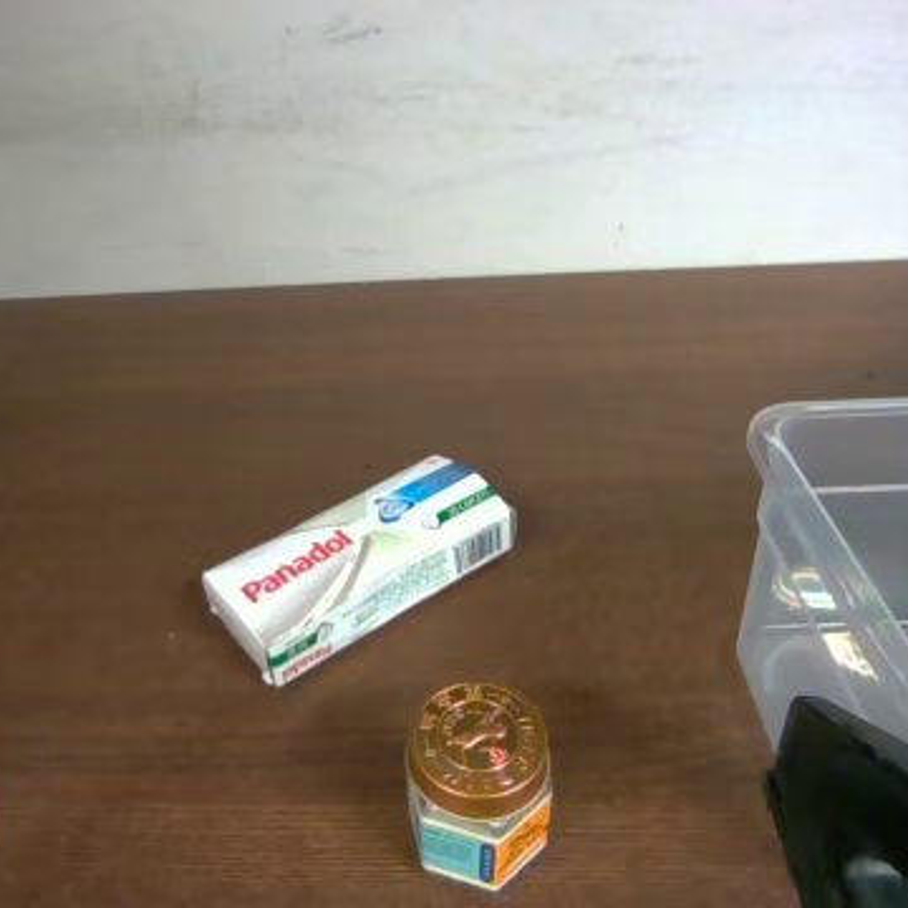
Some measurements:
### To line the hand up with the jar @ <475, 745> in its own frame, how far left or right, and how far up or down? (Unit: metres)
0.025 m to the right; 0.097 m down

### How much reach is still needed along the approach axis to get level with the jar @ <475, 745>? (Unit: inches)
approx. 3.8 in

